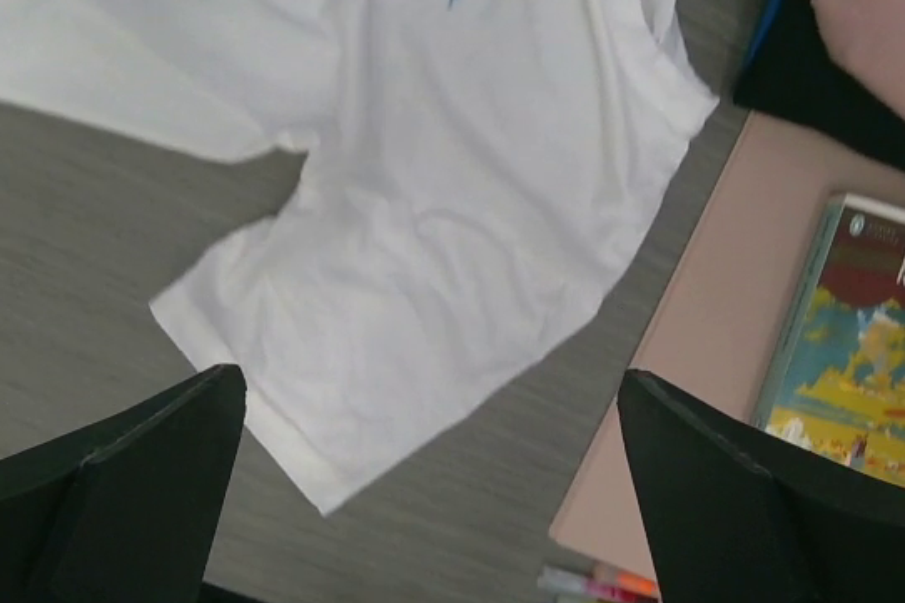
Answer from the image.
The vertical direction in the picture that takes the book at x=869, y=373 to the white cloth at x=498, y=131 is up.
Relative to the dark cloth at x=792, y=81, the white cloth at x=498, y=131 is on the left in the image.
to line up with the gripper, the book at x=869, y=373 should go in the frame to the left.
